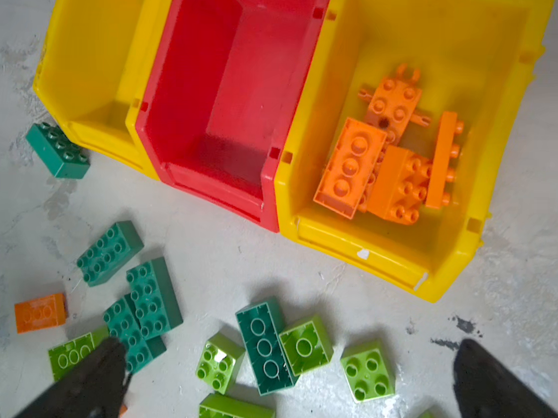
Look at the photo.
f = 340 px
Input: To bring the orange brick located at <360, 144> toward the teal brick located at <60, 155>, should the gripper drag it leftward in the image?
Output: yes
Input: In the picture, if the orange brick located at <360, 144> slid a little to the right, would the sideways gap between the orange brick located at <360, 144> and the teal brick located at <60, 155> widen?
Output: yes
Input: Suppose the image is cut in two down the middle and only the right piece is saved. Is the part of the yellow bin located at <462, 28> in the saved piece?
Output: yes
